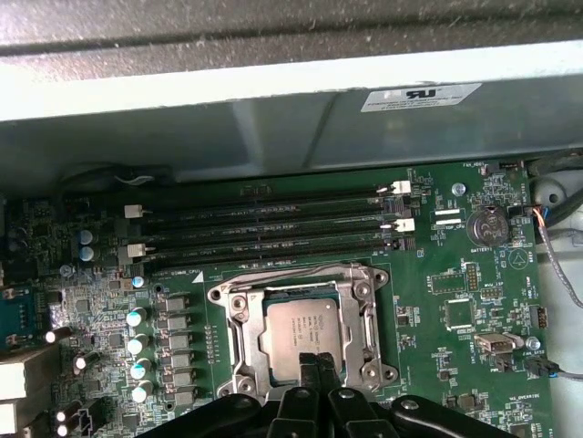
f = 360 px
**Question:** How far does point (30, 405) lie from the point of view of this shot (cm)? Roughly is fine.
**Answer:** About 18 centimetres.

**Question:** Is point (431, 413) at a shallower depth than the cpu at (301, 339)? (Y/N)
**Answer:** Y.

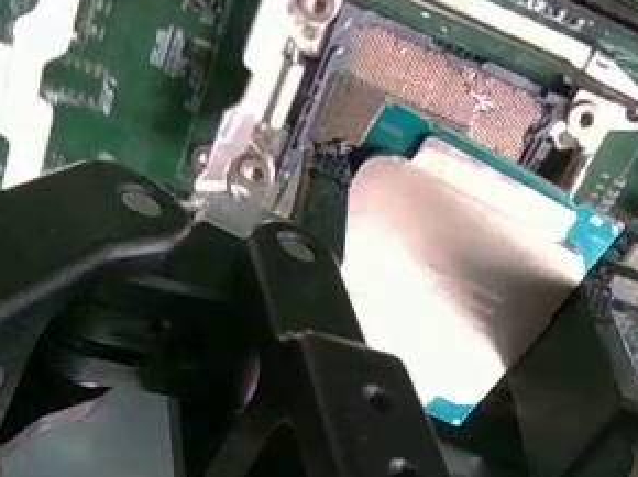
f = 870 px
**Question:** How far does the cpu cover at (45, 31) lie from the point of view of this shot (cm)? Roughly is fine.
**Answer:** About 17 centimetres.

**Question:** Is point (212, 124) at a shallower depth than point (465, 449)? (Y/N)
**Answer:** Y.

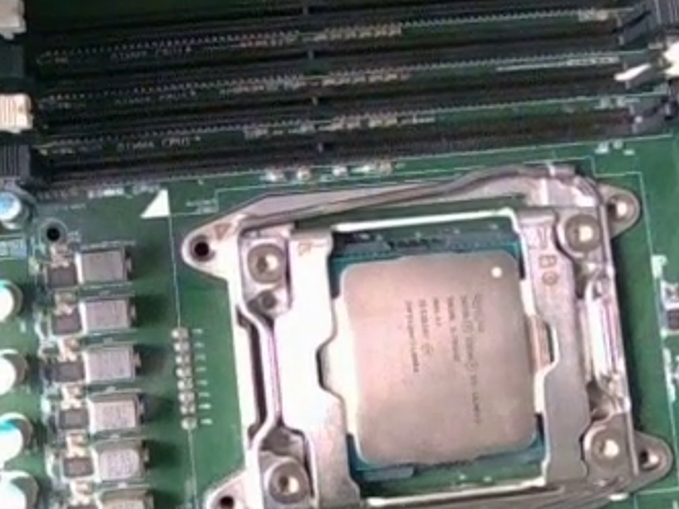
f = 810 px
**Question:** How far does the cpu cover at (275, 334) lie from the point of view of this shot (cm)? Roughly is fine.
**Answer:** About 17 centimetres.

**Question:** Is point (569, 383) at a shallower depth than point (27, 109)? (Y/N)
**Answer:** N.

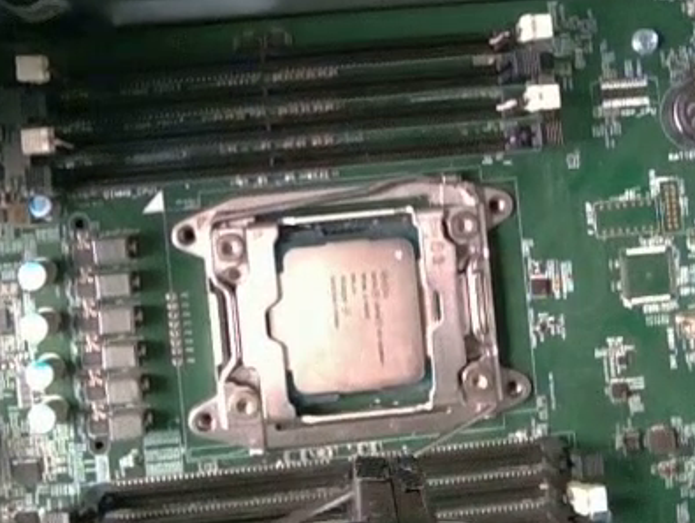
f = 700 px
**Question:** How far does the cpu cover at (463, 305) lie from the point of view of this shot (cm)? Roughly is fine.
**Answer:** About 21 centimetres.

